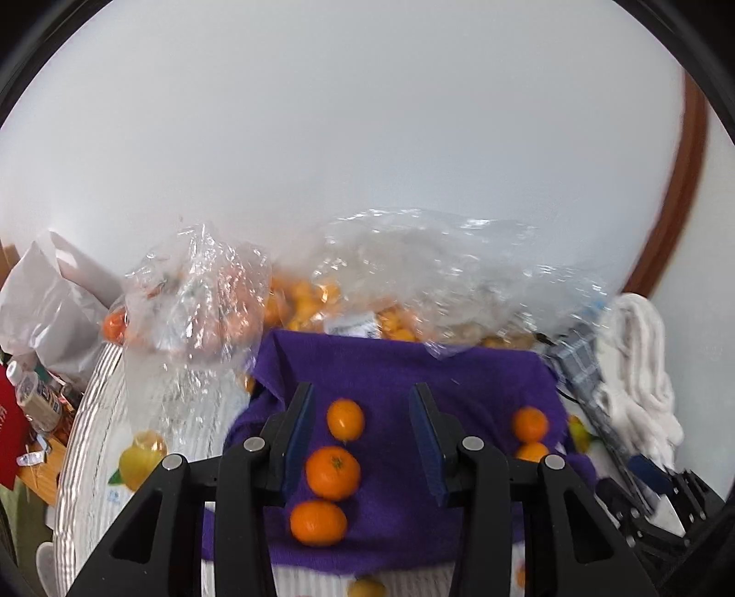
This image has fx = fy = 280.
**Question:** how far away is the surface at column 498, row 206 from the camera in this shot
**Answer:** Roughly 12.9 inches

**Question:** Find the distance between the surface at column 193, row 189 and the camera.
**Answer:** Roughly 10.9 inches

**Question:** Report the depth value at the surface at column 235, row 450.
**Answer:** Roughly 2.8 inches

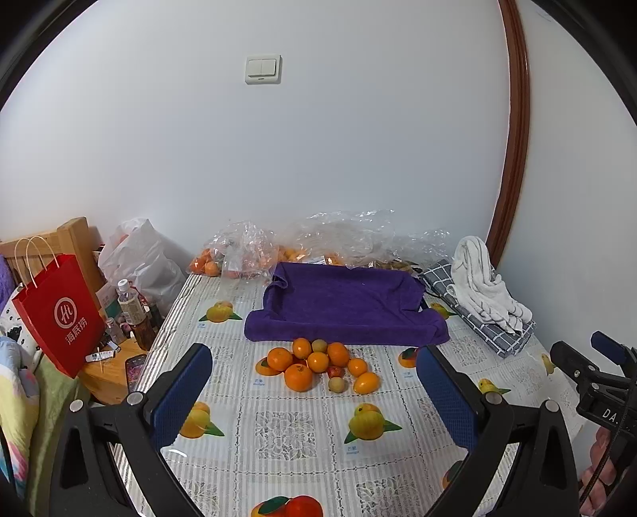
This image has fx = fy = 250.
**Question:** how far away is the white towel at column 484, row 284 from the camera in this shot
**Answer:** Roughly 18.6 inches

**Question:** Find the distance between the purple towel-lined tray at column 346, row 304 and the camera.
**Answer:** Roughly 20.5 inches

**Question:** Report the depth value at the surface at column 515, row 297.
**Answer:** Roughly 24.3 inches

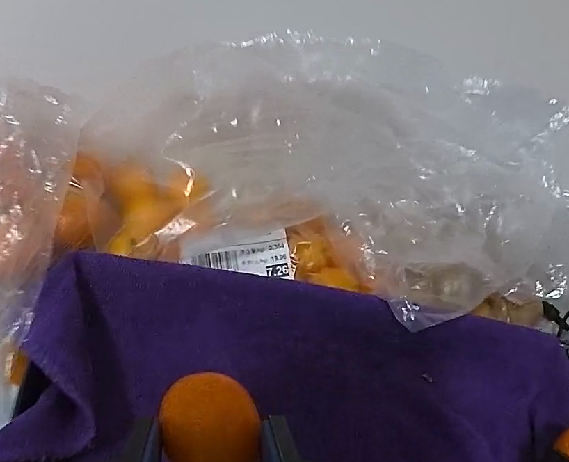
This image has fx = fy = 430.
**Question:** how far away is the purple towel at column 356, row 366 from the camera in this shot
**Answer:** Roughly 8.7 inches

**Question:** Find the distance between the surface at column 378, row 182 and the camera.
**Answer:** Roughly 10.4 inches

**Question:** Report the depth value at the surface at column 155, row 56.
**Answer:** Roughly 9.6 inches

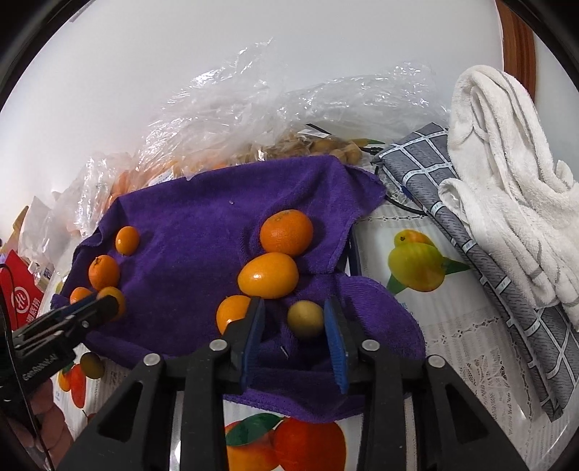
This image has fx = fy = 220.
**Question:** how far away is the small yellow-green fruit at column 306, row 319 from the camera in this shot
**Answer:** Roughly 4.9 inches

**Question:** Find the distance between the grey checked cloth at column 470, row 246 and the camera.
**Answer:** Roughly 5.2 inches

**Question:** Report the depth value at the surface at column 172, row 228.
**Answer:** Roughly 9.2 inches

